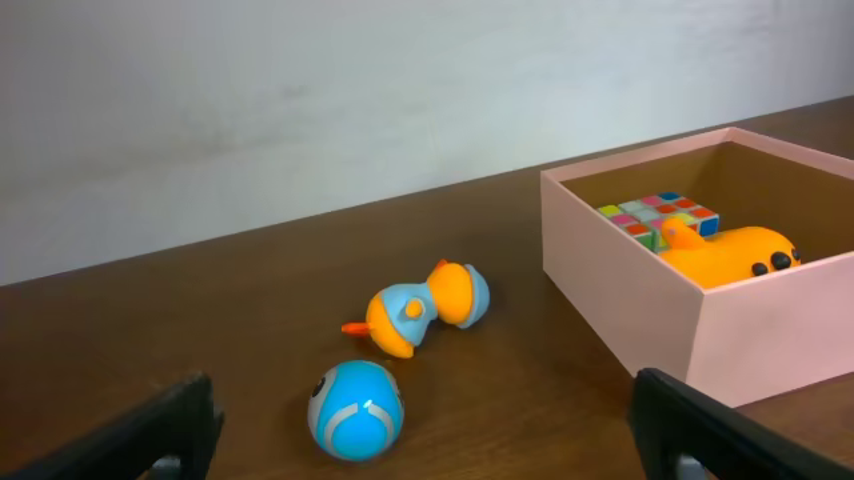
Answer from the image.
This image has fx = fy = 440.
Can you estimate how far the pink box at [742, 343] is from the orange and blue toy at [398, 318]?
21.5cm
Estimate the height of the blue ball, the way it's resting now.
5.8cm
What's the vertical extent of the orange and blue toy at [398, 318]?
5.2cm
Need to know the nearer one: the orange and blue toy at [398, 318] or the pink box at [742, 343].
the pink box
